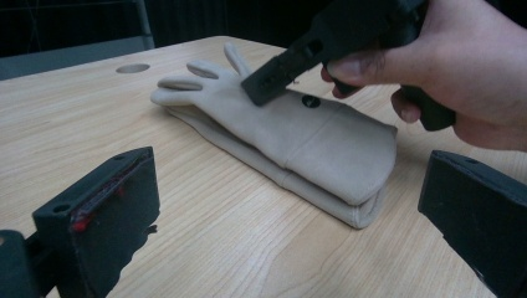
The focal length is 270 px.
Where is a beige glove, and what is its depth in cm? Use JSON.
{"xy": [321, 148], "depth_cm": 18.1}
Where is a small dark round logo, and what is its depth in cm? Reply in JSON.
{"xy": [310, 101], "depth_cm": 20.3}
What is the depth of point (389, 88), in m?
0.341
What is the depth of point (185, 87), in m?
0.253
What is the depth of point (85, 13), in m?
1.322
